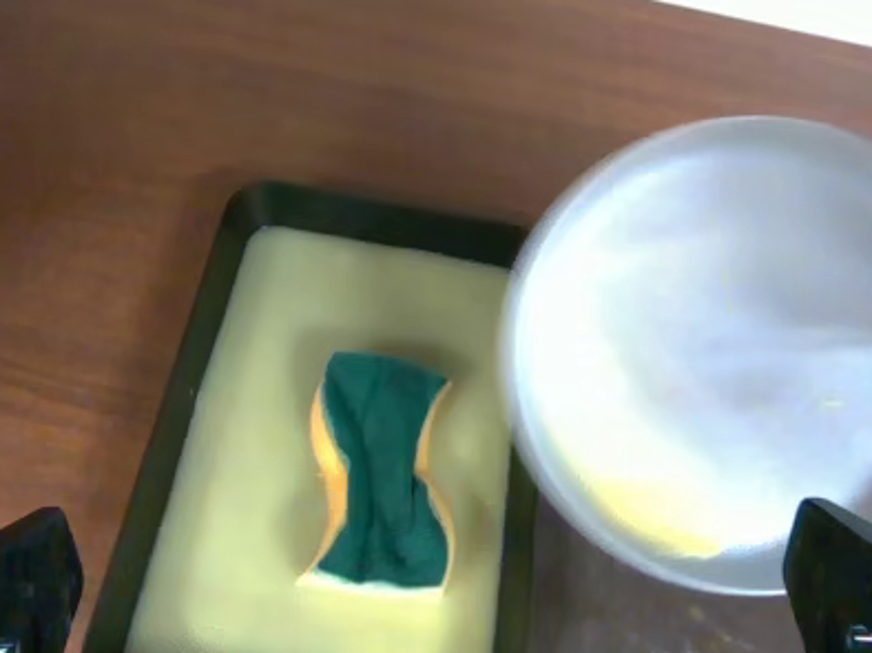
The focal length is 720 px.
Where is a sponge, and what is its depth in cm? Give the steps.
Pixel: (388, 539)
Edge pixels: (375, 588), (390, 358)
Apparent size = sqrt((390 - 375)^2 + (588 - 358)^2) = 230 px
Physical size ≈ 11.2 cm
Distance from the camera = focal length * physical size / apparent size = 720 * 11.2 / 230 = 35.1 cm
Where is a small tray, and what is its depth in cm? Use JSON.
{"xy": [271, 202], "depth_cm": 43.0}
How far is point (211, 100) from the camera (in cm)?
49.7
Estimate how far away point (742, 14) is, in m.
0.60
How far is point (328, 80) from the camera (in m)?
0.52
